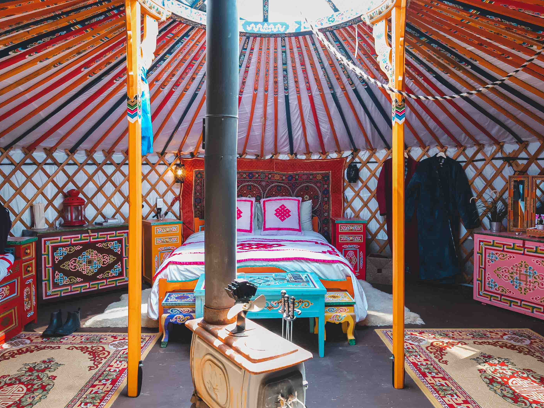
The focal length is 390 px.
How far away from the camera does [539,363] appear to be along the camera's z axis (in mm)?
2667

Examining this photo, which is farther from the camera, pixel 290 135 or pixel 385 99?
pixel 290 135

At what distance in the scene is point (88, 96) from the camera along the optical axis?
135 inches

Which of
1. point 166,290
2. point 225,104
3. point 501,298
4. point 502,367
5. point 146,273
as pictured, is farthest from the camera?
point 146,273

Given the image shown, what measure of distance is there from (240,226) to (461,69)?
2.89 metres

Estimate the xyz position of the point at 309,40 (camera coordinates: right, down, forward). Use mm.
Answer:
(282, -1248, 2932)

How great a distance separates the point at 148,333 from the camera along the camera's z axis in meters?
3.24

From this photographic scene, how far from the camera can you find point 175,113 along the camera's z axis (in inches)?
168

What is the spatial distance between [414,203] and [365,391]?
2.86 m

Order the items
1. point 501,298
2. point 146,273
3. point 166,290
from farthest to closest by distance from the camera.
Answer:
point 146,273
point 501,298
point 166,290

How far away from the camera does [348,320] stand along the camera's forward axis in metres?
3.03

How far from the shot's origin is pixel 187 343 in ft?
9.95

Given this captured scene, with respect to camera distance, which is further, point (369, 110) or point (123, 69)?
point (369, 110)

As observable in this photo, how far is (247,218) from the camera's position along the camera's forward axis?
4797mm

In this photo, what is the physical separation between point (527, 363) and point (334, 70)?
2.62 metres

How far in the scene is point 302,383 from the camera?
1385 mm

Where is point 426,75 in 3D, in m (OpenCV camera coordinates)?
(1.30, -1.09, 3.26)

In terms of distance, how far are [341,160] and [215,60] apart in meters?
3.71

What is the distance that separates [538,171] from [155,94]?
390cm

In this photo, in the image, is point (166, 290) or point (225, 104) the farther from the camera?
point (166, 290)

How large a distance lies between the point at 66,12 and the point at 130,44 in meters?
0.44

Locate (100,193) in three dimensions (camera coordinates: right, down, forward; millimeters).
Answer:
(-2043, -131, 4664)

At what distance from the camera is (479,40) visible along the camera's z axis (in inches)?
94.5
